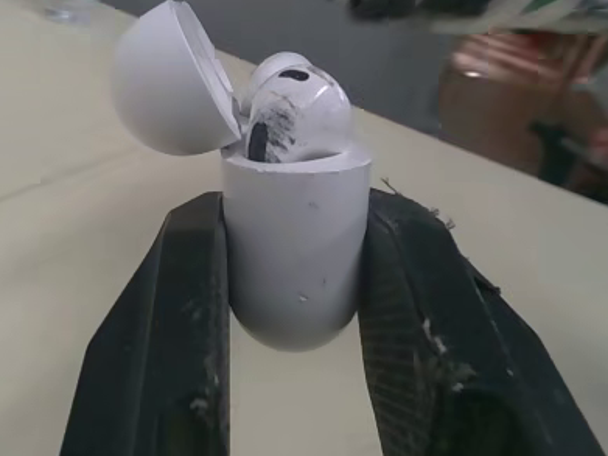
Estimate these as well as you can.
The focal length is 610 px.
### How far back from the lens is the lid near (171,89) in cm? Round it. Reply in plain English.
I'd estimate 8cm.

